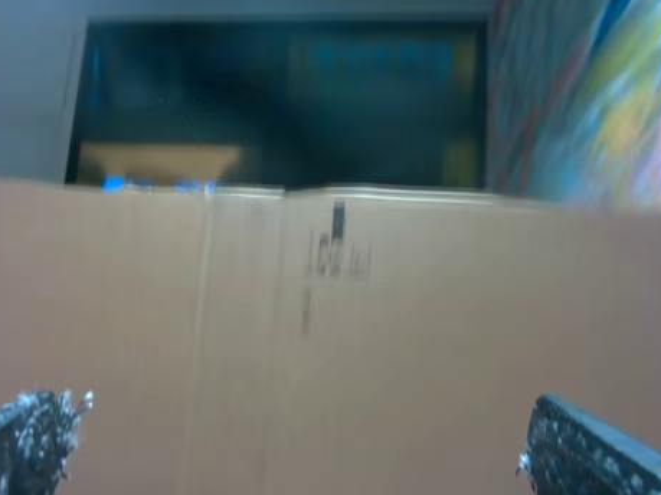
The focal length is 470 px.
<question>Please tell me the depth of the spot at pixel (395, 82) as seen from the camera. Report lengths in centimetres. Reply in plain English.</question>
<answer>Seen from the camera, the spot at pixel (395, 82) lies at a depth of 265.6 centimetres.</answer>
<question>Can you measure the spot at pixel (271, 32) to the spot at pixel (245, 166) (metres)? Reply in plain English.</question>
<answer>The vector from the spot at pixel (271, 32) to the spot at pixel (245, 166) has a length of 0.830 metres.</answer>
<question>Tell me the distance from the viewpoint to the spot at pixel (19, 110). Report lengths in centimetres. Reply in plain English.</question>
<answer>Relative to the camera, the spot at pixel (19, 110) sits at a depth of 273.8 centimetres.</answer>
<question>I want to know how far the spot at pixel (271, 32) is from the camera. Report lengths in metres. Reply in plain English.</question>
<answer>Relative to the camera, the spot at pixel (271, 32) sits at a depth of 2.748 metres.</answer>
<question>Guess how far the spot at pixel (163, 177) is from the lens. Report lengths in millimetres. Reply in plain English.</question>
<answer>From where the picture was taken, the spot at pixel (163, 177) is about 2687 millimetres away.</answer>
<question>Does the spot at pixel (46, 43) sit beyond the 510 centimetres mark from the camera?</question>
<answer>Nope.</answer>
